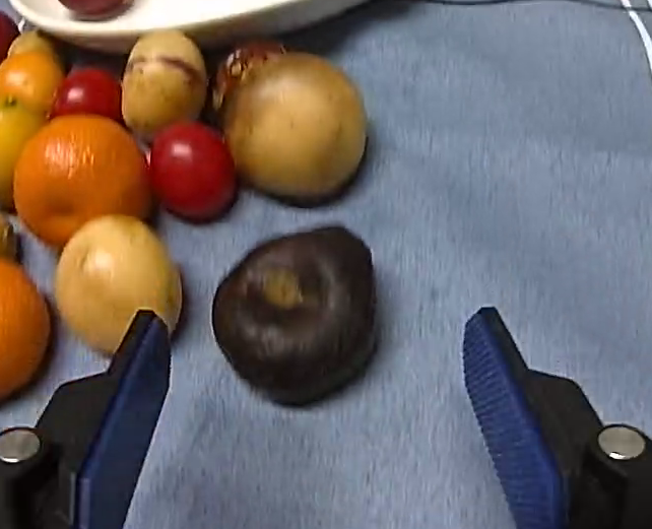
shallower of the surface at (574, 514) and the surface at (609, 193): the surface at (574, 514)
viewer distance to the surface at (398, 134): 8 inches
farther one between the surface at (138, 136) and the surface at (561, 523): the surface at (138, 136)
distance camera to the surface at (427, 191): 8 inches
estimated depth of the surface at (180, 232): 8 inches
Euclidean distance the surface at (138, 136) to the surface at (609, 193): 7 inches
